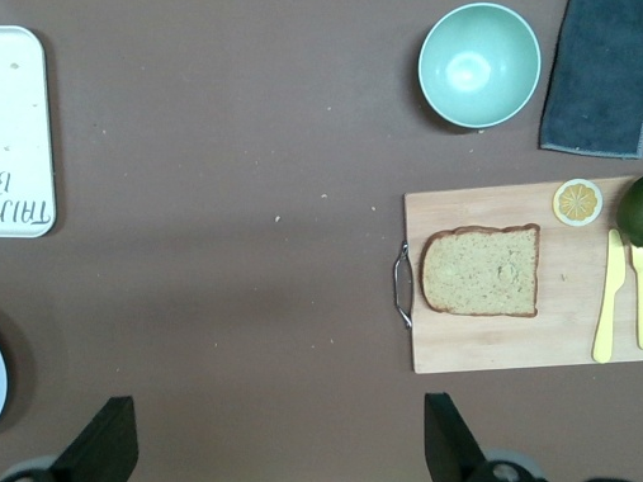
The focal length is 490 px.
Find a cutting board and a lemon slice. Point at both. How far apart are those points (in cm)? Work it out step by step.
Cutting board: at (450, 343), depth ≈ 62.9 cm
Lemon slice: at (577, 199), depth ≈ 59.1 cm
Gap in the image plane ≈ 23.2 cm
Depth gap = 62.9 - 59.1 = 3.8 cm
Distance = sqrt(gap in the image plane^2 + depth gap^2) = sqrt(23.2^2 + 3.8^2) = 23.5 cm
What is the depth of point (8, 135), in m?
0.629
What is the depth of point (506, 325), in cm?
62.2
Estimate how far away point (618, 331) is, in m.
0.615
